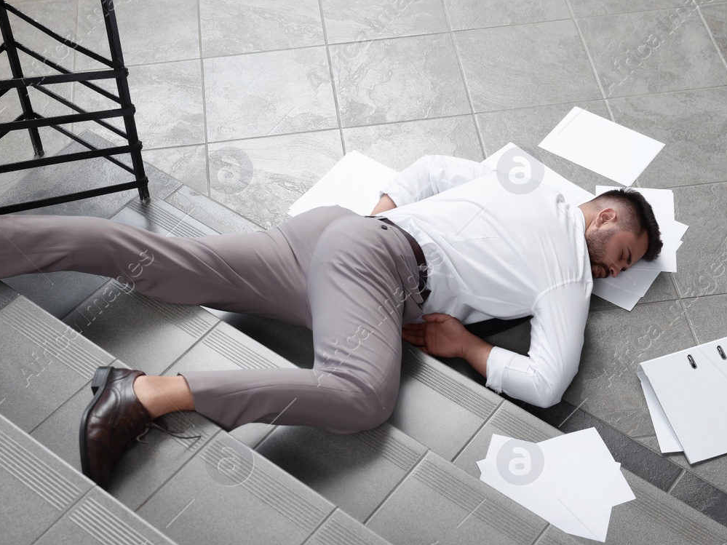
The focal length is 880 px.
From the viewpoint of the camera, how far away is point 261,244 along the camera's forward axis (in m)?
2.37

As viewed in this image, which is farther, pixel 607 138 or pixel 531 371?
pixel 607 138

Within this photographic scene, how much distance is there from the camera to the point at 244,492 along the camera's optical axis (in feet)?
6.28

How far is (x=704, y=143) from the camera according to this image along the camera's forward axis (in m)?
3.22

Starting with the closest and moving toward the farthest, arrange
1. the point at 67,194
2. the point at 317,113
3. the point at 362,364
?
the point at 362,364, the point at 67,194, the point at 317,113

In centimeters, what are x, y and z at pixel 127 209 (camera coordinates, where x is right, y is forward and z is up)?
(-78, 291, 20)

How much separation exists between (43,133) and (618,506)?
2305 mm

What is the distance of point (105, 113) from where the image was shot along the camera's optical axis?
99.3 inches

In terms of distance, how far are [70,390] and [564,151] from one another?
1.93m

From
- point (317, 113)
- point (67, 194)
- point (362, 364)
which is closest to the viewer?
point (362, 364)

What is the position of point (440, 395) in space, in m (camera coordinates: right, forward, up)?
(0.21, 2.40, -0.34)

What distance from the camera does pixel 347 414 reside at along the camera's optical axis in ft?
6.98

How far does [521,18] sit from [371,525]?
234 centimetres

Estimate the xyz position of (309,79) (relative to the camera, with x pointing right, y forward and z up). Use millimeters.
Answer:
(-204, 3389, 733)

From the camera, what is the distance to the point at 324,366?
2184mm

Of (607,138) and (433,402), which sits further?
(607,138)

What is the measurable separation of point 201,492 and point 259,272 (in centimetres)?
66

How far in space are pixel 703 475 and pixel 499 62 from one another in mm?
1772

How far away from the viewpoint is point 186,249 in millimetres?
2306

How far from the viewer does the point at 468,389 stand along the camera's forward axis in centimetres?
243

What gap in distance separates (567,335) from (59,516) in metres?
1.37

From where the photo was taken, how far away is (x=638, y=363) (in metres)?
2.66

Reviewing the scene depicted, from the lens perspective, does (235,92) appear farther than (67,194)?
Yes
